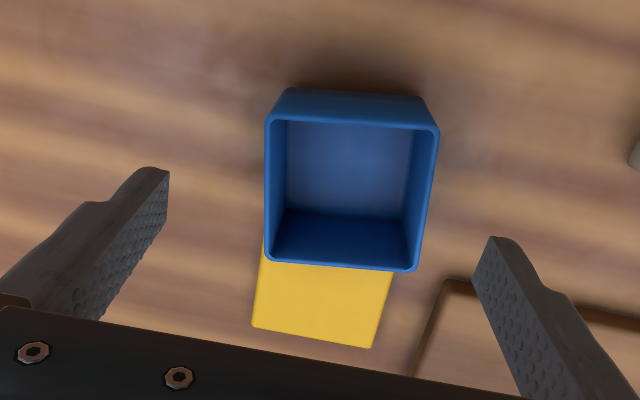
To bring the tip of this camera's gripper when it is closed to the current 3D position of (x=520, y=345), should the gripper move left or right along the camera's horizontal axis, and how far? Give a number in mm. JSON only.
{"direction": "right", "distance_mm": 52}

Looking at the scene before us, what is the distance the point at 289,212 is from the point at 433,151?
0.095 m

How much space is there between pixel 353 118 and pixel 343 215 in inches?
3.17

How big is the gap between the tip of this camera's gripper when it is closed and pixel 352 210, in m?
0.090

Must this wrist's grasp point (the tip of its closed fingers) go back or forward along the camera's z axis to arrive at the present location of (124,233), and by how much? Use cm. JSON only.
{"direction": "back", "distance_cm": 4.2}

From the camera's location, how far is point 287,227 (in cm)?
24.0

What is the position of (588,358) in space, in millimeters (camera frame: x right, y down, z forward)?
(64, 38, 111)

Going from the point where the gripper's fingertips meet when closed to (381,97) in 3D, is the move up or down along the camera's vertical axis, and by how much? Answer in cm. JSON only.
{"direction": "up", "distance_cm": 5.7}

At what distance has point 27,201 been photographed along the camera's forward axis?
0.884 ft

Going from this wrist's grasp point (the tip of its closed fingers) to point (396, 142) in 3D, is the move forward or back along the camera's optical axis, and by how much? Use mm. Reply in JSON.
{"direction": "forward", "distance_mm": 71}

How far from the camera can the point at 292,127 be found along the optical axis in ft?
0.775

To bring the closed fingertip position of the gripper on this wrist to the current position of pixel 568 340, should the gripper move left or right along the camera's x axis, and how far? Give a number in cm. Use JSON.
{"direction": "right", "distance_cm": 5.9}

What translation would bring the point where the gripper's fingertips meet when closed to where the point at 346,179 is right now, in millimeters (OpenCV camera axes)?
(11, -20, 82)

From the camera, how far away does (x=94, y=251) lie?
0.111m

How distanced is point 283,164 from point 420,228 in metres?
0.077

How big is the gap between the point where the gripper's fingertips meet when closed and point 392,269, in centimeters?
6.0

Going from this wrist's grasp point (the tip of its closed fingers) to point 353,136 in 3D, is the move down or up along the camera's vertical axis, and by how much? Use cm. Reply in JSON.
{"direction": "up", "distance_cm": 4.2}

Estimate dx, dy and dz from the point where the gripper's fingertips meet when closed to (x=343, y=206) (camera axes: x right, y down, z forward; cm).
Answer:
(1.0, -0.6, 8.8)

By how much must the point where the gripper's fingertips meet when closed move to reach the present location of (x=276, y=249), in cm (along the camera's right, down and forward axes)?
(-2.3, 1.4, 5.6)

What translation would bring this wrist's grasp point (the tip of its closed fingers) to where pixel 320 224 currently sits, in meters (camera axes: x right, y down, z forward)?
(-0.002, 0.003, 0.080)
